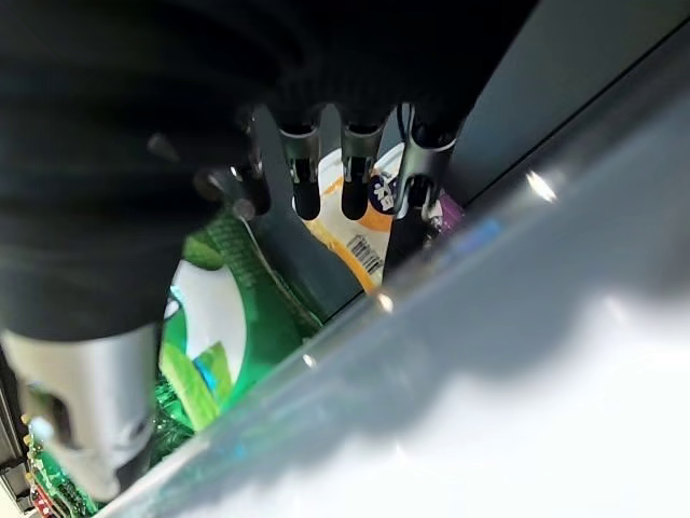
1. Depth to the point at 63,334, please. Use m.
0.07
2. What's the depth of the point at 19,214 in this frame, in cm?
5
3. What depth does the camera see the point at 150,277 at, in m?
0.07
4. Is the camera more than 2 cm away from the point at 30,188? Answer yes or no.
Yes
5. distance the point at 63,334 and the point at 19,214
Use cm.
3
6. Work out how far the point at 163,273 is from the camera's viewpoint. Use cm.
7
